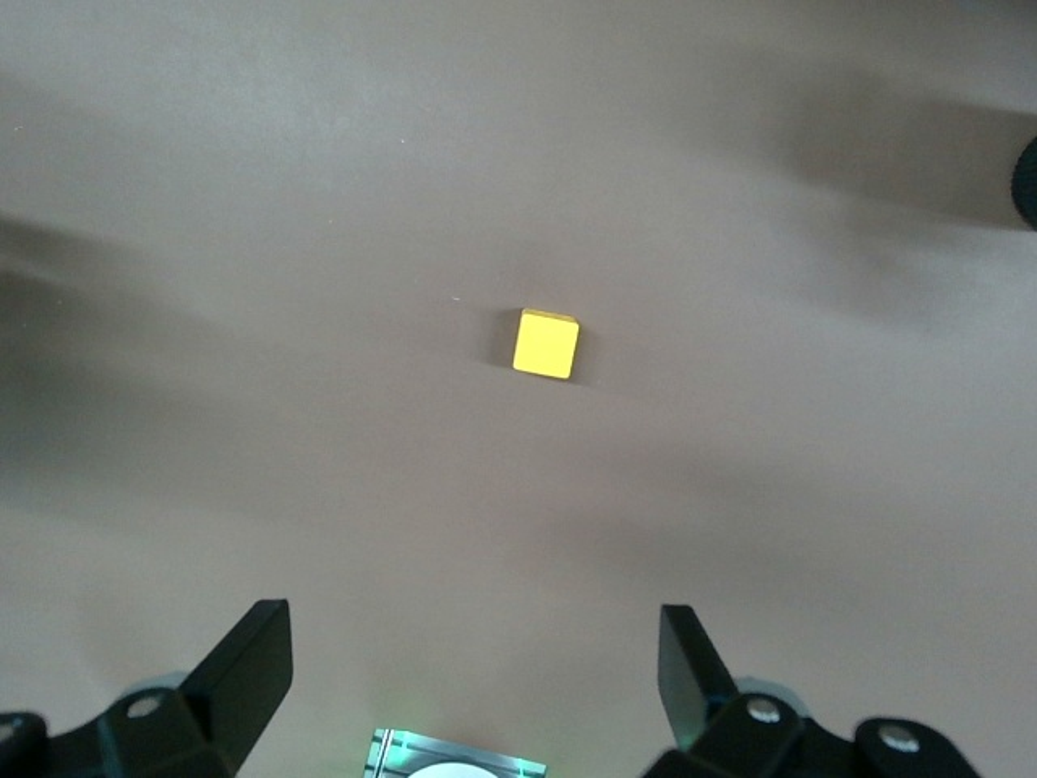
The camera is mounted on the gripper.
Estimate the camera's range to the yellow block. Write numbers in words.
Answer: Twenty-one inches.
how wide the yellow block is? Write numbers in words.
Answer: Two inches.
